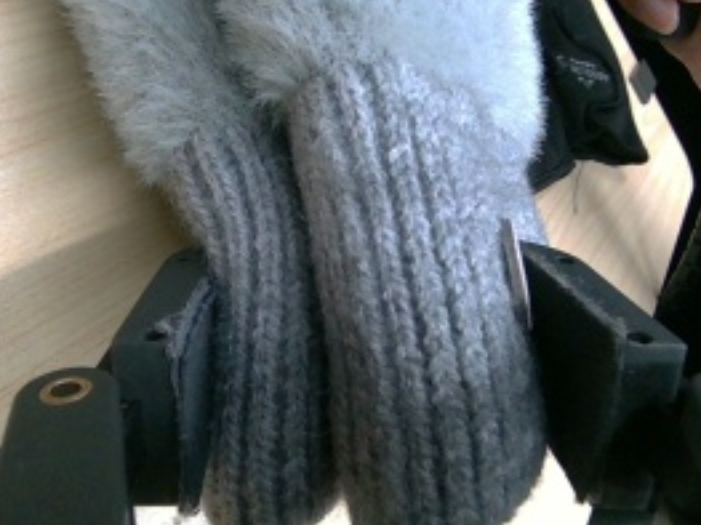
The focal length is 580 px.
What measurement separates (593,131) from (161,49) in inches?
9.73

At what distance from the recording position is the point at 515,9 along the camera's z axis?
92 mm

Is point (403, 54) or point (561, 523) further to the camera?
point (561, 523)

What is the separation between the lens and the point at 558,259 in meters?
0.090

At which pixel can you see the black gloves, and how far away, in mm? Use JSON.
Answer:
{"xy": [587, 102], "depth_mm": 285}

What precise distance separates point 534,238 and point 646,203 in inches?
11.03

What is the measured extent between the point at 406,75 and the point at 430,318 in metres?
0.034

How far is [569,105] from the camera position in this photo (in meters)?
0.271

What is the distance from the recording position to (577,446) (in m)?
0.080

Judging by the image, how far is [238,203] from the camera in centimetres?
8.5

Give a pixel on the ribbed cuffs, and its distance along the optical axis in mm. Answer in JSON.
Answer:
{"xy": [379, 371], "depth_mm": 77}

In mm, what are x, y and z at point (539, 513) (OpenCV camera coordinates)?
(60, 80, 191)

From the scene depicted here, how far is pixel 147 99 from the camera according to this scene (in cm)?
8.6

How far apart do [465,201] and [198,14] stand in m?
0.050

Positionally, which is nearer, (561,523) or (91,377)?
(91,377)

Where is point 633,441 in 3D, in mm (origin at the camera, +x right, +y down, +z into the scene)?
(35, 22, 74)

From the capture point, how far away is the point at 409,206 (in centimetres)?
7.9

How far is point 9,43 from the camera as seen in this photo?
11.3cm

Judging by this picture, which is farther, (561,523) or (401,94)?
(561,523)
